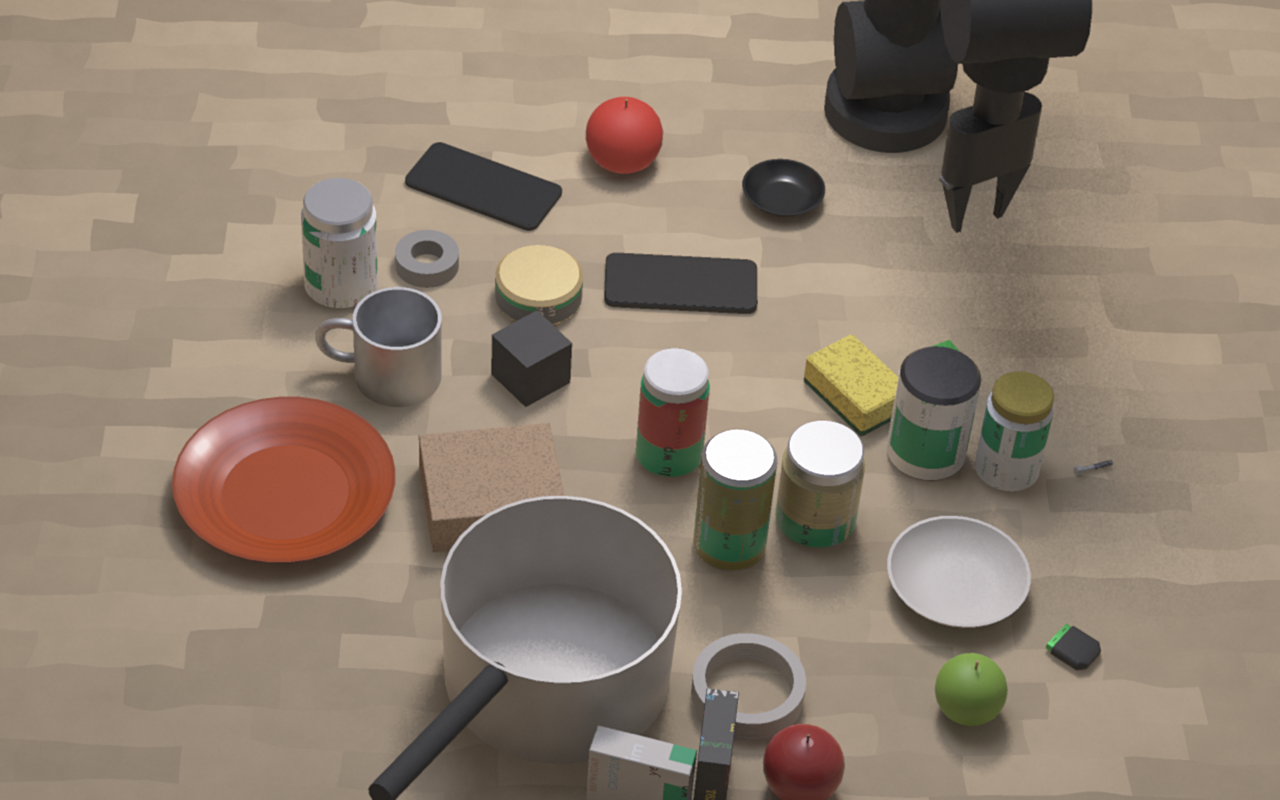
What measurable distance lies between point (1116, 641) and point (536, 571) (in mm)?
514

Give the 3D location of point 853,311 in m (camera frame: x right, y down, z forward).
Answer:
(0.209, -0.087, 2.645)

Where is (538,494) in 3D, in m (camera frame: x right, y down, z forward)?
(-0.090, 0.084, 2.402)

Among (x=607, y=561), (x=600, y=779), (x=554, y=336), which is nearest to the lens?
(x=600, y=779)

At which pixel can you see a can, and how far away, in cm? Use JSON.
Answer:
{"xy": [734, 500], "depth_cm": 233.5}

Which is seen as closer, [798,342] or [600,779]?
[600,779]

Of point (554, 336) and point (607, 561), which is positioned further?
point (554, 336)

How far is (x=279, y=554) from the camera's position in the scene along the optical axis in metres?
2.373

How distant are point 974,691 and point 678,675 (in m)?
0.255

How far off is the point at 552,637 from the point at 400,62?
793 millimetres

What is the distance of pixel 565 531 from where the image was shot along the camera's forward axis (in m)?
2.335

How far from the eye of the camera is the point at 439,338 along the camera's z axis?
250.4cm

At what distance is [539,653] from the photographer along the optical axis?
2.330 meters

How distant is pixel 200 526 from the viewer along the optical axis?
238.7cm

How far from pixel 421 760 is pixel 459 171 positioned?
0.831m

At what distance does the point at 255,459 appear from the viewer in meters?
2.467

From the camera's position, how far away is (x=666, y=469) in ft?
8.098

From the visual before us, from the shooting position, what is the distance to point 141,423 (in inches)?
98.25
